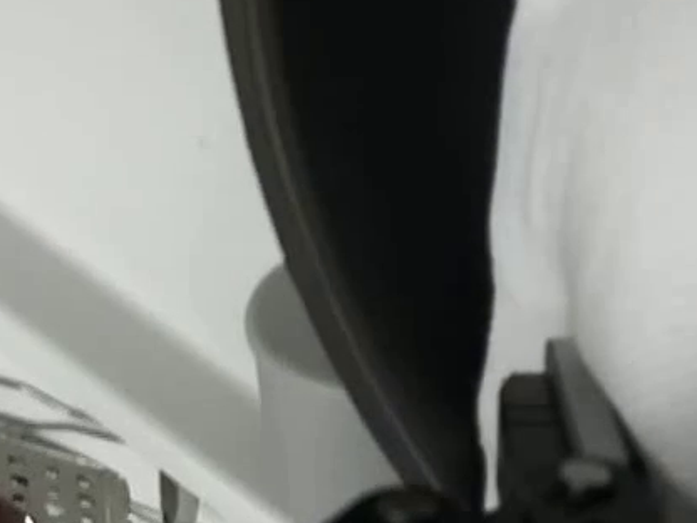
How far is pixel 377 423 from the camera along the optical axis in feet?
0.675

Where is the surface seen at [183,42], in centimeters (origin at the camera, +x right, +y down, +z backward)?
(-3.4, -4.6, -26.2)

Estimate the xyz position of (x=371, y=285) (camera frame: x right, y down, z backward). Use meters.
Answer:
(0.004, 0.004, -0.203)

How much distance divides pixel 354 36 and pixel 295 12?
12 millimetres

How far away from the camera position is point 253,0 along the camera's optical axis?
7.09 inches

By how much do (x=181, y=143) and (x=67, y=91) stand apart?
3.1 cm

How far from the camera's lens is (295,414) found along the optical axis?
0.776ft

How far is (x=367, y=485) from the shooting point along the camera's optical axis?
0.807ft

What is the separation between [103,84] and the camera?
279 mm

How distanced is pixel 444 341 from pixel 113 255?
121 mm

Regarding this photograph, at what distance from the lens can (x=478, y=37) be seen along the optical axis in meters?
0.208

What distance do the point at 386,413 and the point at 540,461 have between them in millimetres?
75

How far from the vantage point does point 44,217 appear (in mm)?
309

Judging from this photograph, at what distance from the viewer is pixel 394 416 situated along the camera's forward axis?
0.669ft

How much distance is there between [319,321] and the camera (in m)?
0.204

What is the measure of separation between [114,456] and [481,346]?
171 millimetres

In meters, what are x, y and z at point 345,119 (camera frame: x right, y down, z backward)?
(0.000, -0.022, -0.196)
